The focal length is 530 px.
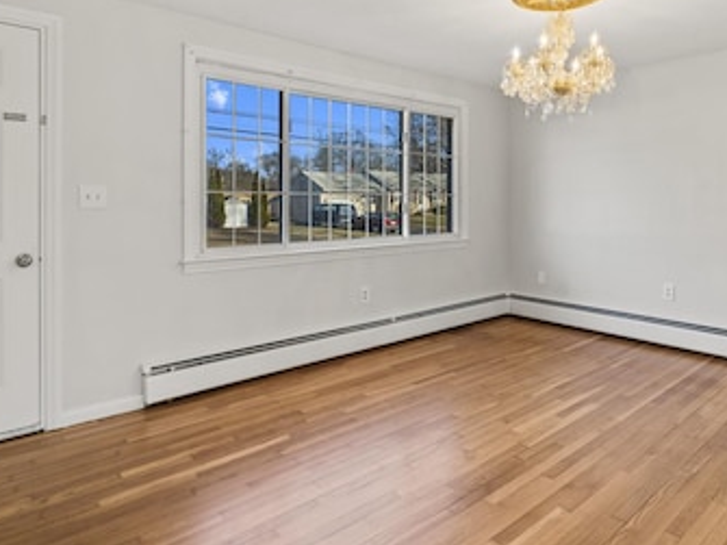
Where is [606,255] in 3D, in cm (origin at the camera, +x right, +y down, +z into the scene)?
(228, -17, 475)

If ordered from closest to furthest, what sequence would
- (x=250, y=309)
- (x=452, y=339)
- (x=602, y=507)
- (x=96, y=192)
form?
(x=602, y=507) → (x=96, y=192) → (x=250, y=309) → (x=452, y=339)

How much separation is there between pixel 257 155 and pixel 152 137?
74 centimetres

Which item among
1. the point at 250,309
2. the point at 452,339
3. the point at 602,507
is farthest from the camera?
the point at 452,339

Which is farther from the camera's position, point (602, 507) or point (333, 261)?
point (333, 261)

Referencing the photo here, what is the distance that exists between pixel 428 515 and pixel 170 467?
49.8 inches

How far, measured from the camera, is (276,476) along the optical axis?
2594 mm

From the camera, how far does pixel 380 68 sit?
14.3 ft

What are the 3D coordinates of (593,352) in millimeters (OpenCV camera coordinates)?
(1895, 640, 4250)

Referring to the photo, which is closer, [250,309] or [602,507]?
[602,507]

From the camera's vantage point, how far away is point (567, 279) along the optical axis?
5104mm

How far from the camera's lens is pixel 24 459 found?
9.47 feet

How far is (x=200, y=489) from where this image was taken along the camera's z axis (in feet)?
8.28

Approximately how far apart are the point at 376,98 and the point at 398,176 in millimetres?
740

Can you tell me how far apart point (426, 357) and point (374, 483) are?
6.20 feet

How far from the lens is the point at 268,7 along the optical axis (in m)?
3.17

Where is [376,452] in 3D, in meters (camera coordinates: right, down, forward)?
(0.09, 0.88, 2.77)

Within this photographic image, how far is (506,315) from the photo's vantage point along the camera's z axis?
221 inches

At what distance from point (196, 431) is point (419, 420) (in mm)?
1222

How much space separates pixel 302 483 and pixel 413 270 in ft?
8.63

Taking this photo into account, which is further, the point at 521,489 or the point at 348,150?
the point at 348,150

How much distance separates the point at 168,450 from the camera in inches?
114

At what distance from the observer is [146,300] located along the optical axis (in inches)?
135
